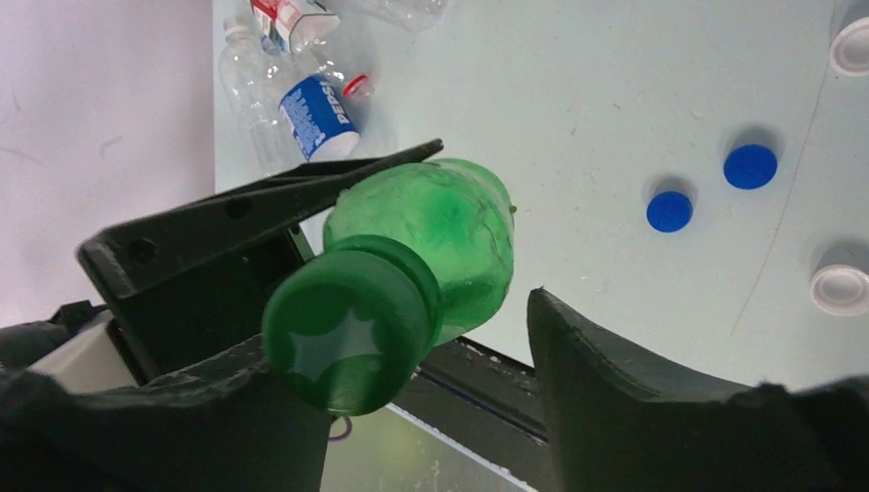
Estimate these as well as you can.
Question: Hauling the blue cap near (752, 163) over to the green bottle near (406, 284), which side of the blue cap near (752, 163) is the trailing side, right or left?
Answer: right

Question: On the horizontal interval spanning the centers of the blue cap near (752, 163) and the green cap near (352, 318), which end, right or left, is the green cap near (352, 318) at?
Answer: left

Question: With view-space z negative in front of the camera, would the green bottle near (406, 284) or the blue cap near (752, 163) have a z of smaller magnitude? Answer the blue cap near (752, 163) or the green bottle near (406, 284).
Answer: the green bottle

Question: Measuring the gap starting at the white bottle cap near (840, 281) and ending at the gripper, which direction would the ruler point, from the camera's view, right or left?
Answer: left

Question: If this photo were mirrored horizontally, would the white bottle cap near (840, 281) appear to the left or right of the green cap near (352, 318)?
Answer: left

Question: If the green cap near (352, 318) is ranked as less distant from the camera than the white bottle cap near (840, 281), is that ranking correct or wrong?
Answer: correct

